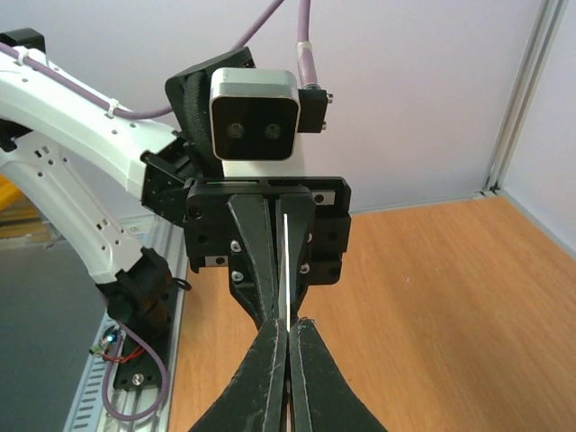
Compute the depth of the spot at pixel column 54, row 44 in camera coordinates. approx. 573 mm
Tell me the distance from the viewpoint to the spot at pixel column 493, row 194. approx. 811 mm
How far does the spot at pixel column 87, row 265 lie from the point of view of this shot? approx. 448 mm
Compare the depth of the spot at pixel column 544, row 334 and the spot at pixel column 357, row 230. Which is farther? the spot at pixel column 357, row 230
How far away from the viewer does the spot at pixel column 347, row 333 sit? approx. 540 mm
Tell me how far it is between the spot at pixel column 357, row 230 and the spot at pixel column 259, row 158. approx. 571 mm
